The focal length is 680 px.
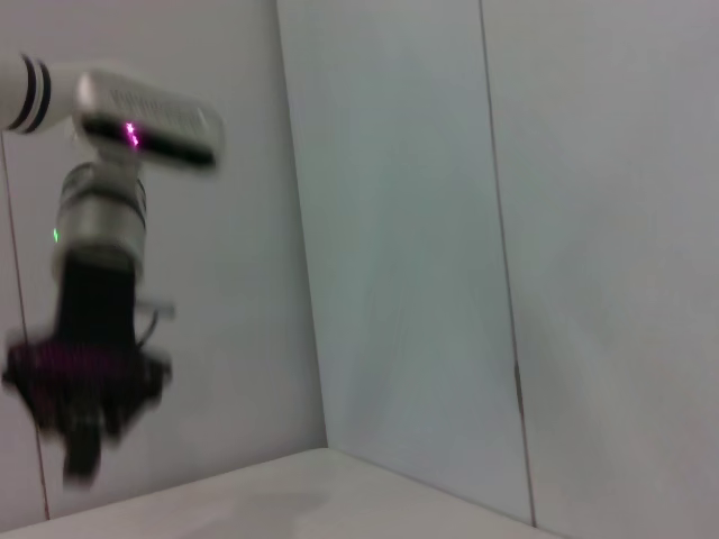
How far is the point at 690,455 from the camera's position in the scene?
483mm

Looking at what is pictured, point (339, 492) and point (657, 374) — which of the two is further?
point (339, 492)

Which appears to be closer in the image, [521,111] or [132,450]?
[521,111]

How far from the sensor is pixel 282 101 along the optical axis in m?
0.961

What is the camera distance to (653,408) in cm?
50.5

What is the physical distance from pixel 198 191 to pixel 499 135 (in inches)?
17.74

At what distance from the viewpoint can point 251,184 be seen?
3.069 feet

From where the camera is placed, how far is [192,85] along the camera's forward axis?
35.57 inches

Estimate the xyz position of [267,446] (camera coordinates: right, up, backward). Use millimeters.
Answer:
(-135, -237, -930)

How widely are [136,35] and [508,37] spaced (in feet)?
1.686

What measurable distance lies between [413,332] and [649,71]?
372 millimetres

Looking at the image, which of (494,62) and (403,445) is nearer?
(494,62)

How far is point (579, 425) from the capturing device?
567 mm

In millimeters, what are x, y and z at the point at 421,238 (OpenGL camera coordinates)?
(58, 36, -718)

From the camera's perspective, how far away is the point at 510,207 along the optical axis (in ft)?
1.979

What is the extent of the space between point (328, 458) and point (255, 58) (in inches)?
21.79

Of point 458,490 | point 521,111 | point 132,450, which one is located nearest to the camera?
point 521,111

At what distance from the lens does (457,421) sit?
0.704m

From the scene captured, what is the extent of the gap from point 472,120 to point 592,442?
0.990ft

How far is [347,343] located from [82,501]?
14.38 inches

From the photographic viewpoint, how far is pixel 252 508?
2.464 feet

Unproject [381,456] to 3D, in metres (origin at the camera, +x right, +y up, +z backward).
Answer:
(0.018, -0.226, -0.837)

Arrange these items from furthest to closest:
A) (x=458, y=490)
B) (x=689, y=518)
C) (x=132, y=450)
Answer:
(x=132, y=450)
(x=458, y=490)
(x=689, y=518)
